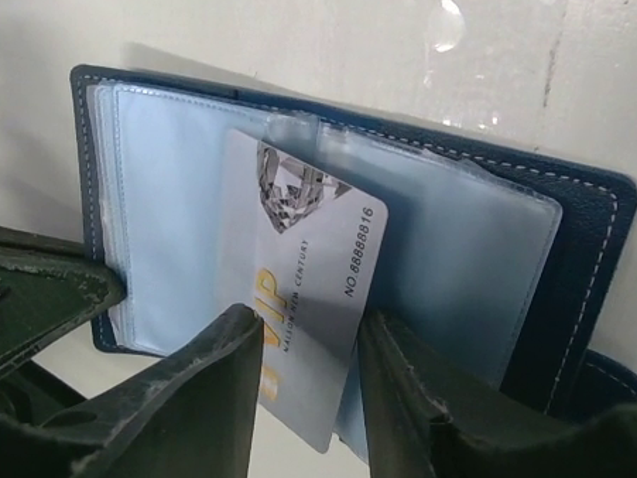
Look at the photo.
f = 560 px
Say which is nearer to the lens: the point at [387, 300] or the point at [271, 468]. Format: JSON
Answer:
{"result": "point at [387, 300]"}
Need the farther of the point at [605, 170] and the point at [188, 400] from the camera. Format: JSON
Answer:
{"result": "point at [605, 170]"}
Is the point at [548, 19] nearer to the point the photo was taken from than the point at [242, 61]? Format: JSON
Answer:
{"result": true}
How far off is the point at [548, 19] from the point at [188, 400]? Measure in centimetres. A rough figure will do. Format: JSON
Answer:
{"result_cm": 10}
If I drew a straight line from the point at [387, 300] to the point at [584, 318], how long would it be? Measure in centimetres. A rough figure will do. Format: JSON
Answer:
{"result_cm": 4}
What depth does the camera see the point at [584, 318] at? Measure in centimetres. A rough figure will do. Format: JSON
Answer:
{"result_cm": 12}
